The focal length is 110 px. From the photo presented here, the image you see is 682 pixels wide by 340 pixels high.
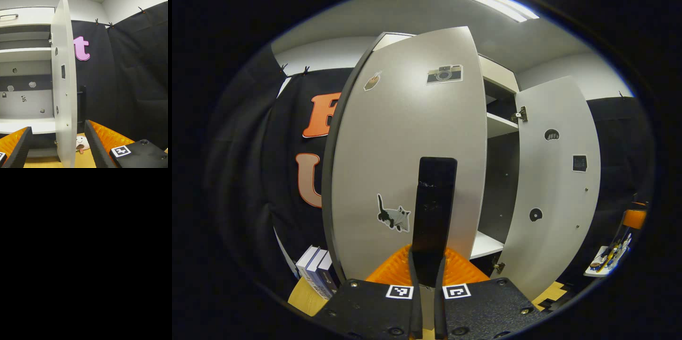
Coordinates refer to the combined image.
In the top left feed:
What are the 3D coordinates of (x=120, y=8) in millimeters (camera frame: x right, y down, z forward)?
(726, -1353, 1303)

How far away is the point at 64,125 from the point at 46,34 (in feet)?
2.02

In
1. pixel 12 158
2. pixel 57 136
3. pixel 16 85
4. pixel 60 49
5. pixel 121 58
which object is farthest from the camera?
pixel 121 58

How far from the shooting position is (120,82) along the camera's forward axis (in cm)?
120.7

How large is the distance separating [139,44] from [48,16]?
917 millimetres

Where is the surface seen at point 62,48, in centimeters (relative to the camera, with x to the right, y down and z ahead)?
(-6.0, -11.8, 29.9)

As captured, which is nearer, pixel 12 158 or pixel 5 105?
pixel 12 158

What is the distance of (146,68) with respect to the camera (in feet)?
3.08

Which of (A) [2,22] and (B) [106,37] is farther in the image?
(B) [106,37]

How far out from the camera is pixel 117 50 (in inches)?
46.96

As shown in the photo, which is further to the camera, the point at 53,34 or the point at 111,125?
the point at 111,125

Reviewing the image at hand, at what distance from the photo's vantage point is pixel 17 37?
0.56m

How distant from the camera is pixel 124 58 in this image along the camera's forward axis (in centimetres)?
115.0

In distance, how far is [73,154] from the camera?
28.0 cm

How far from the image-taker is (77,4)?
139.8 centimetres

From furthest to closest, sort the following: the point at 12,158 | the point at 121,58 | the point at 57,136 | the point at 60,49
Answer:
1. the point at 121,58
2. the point at 57,136
3. the point at 60,49
4. the point at 12,158

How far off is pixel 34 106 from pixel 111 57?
3.300 feet

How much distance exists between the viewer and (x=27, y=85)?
0.71m

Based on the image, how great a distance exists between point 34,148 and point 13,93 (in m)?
0.48

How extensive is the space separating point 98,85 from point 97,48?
45.5cm

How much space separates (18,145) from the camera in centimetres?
7.9

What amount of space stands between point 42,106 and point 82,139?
17.14 inches

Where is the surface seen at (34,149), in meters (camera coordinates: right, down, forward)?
(-0.285, 0.504, 0.540)
